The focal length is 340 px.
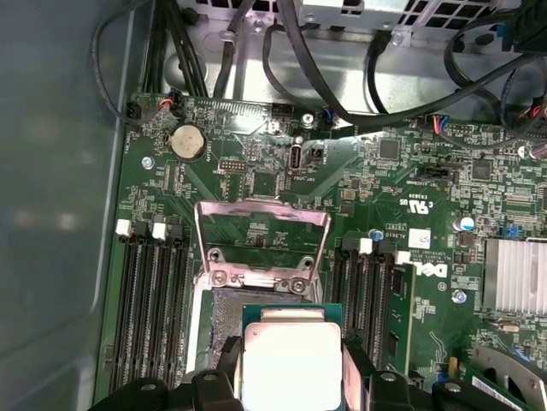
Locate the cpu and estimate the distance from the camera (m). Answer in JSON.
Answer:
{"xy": [291, 360], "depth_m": 0.143}

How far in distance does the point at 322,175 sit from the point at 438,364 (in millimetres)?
133

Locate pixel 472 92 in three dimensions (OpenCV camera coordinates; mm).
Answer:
(116, -69, 195)

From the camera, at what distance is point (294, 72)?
0.739 feet

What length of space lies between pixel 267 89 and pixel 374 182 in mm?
93

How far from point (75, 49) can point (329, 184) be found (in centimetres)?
14.8

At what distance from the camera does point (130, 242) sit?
197 millimetres

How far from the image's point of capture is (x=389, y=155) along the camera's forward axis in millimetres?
208

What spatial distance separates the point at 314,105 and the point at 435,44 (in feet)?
0.31

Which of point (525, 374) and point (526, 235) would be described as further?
point (526, 235)

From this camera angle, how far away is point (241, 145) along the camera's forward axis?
20.8 cm

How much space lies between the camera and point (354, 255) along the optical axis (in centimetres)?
19.7

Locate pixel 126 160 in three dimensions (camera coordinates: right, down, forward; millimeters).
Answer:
(-89, -30, 207)

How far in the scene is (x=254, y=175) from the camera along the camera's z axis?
20.7 centimetres

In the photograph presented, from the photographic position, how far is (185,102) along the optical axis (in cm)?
20.8

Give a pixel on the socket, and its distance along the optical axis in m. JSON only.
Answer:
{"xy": [223, 315], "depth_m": 0.199}

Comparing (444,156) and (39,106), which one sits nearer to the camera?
(39,106)

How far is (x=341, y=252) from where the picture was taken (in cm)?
19.7
